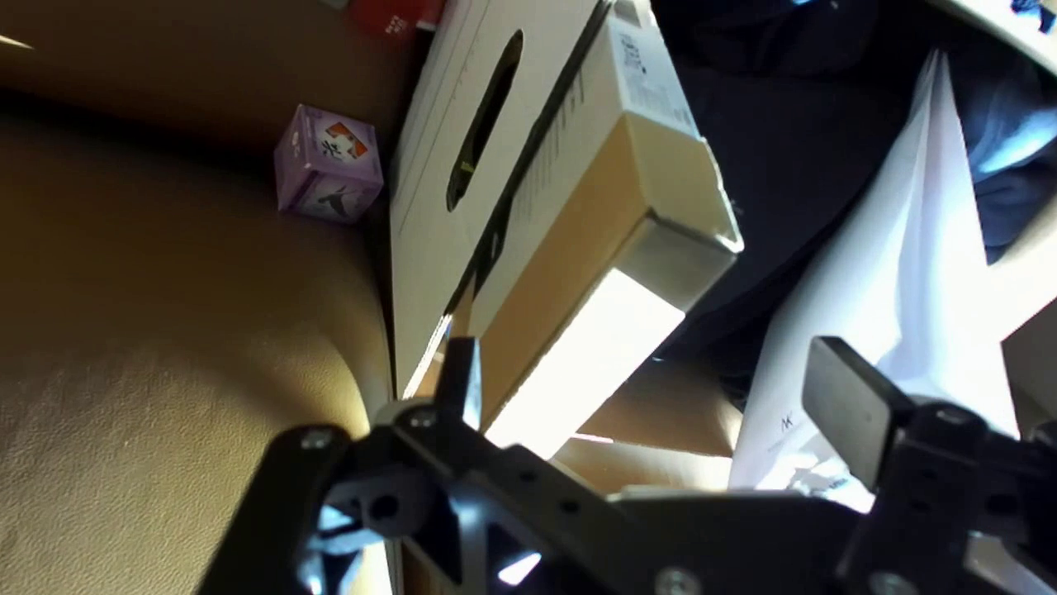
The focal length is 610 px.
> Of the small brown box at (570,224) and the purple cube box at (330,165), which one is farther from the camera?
purple cube box
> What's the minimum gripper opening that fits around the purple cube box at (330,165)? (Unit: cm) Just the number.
9.0
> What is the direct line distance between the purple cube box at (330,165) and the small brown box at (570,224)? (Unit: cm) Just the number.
31.0
